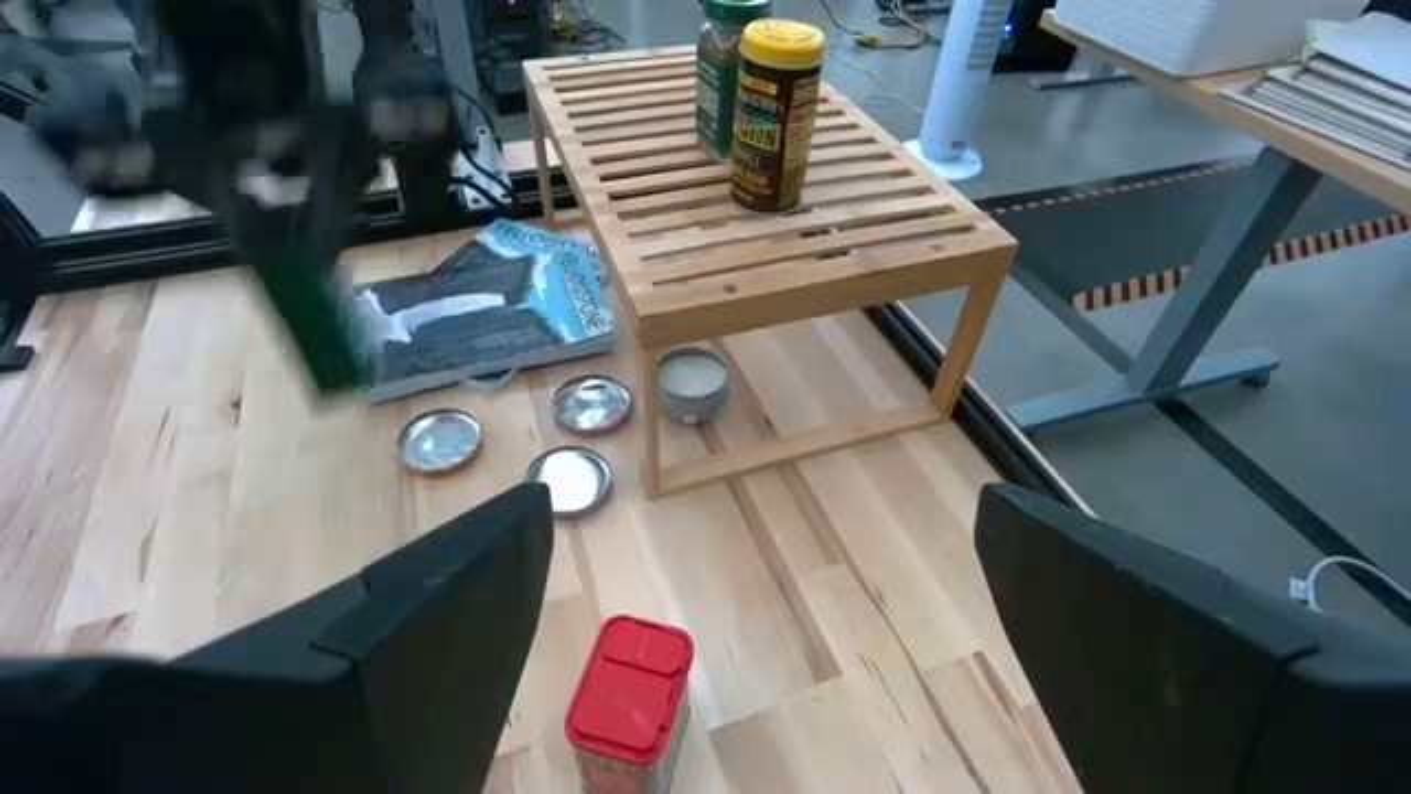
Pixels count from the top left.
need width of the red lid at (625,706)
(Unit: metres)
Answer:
approximately 0.048 m
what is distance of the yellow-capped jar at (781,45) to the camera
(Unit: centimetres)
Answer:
approximately 40.0 cm
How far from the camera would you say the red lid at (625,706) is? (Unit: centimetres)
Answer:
approximately 32.4 cm
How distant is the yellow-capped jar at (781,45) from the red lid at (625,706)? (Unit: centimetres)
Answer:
approximately 35.6 cm
